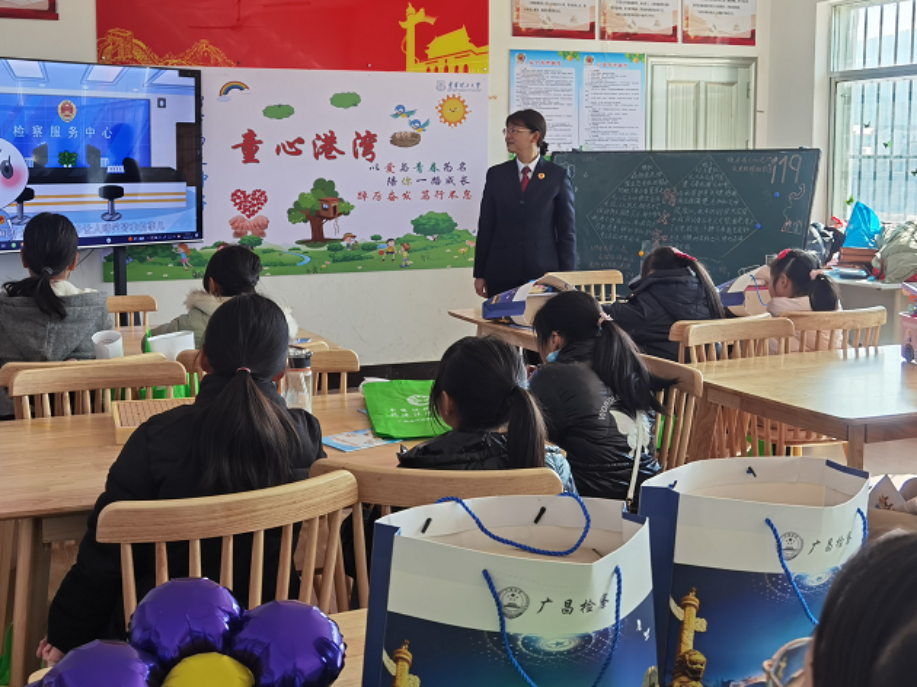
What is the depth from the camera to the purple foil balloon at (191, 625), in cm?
82.5
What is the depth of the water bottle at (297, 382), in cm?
219.9
